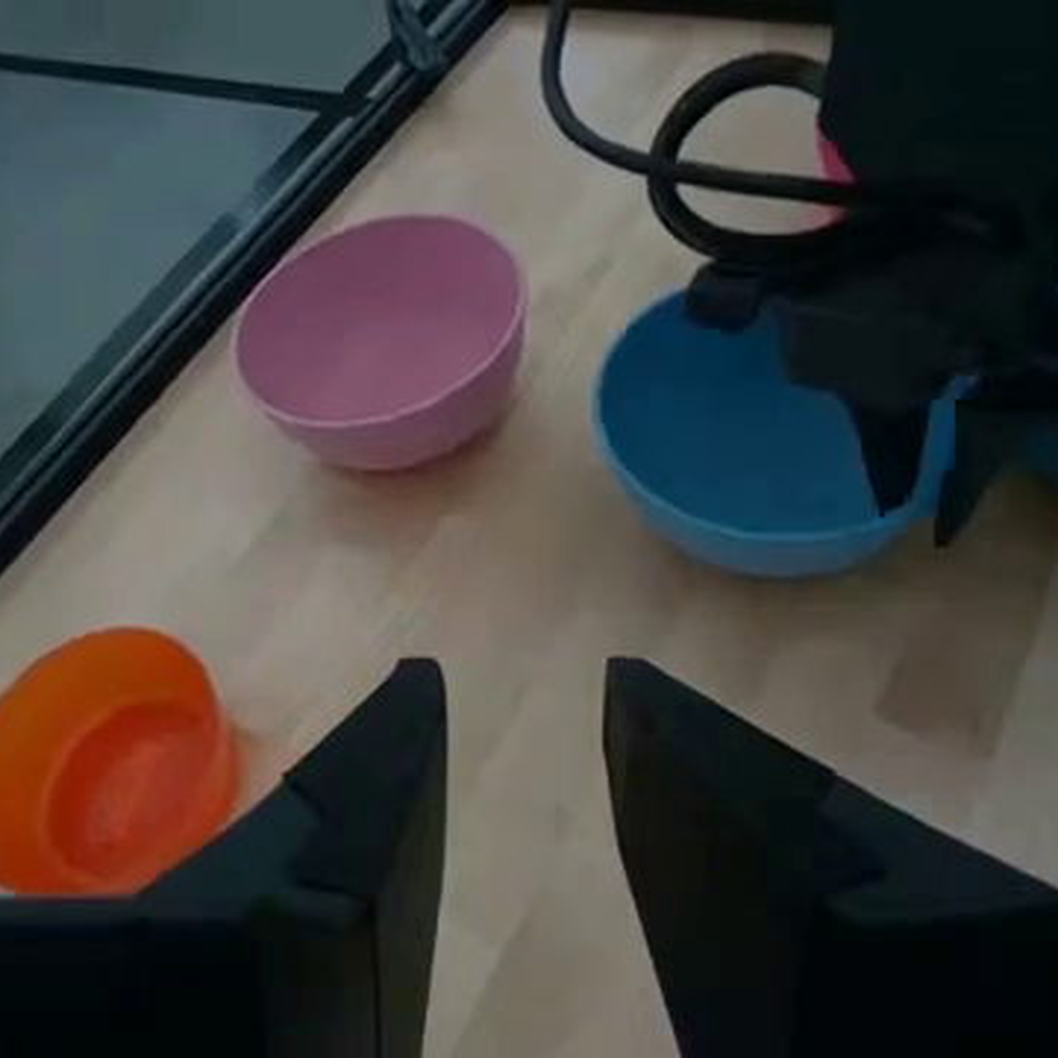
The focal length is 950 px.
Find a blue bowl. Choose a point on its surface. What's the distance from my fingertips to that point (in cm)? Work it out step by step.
Where the fingertips would meet: pixel (533, 705), depth ≈ 11.0 cm
Blue bowl: pixel (747, 442), depth ≈ 43.8 cm
Forward = object depth − fingertip depth = 43.8 − 11.0 = 32.8 cm
Right of the fingertips ≈ 13.0 cm
Down from the fingertips ≈ -6.4 cm
Distance = √(forward² + right² + down²) = √(32.8² + 13.0² + (-6.4)²) = 35.9 cm
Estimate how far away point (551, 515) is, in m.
0.47
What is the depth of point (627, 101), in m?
0.64
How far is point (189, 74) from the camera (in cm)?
237.5
